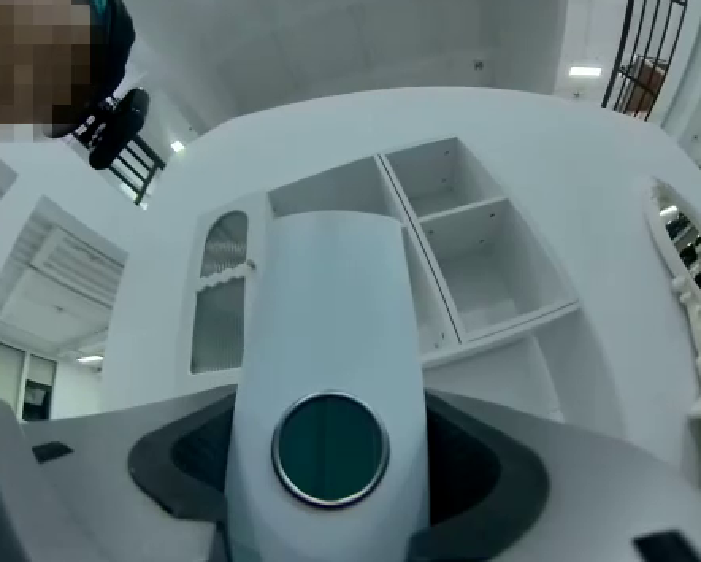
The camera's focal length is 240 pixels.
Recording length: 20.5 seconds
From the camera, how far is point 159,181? Its depth is about 177 cm.
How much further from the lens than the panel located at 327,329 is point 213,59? Point 213,59 is farther by 245 cm.
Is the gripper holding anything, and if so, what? Nothing that can be seen
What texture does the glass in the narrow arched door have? Ribbed, with fine lines
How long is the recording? The recording is 20.5 seconds long.
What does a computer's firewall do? Filters network traffic
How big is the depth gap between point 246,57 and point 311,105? Something like 112 cm.
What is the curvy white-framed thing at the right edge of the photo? It looks like a mirror
